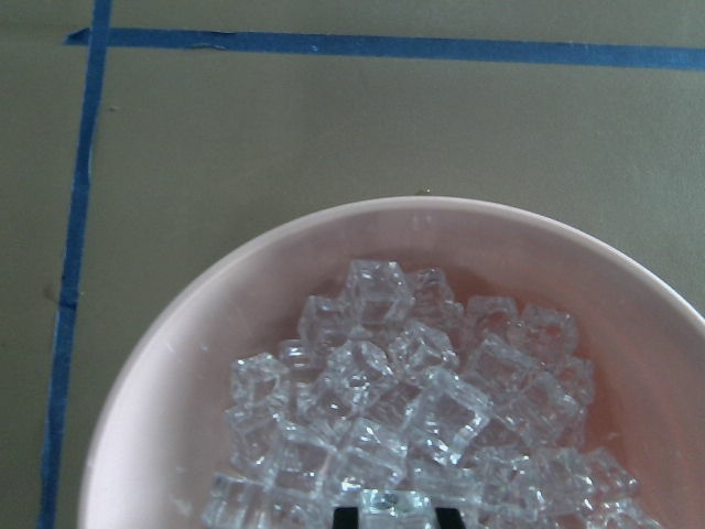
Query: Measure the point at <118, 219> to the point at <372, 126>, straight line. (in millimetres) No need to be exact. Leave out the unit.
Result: 145
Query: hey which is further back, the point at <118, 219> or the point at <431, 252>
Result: point at <118, 219>
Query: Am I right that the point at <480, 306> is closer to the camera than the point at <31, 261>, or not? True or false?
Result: True
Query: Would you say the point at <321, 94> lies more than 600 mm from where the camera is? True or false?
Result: False
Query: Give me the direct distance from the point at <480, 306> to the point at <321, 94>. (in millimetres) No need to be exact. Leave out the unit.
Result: 138
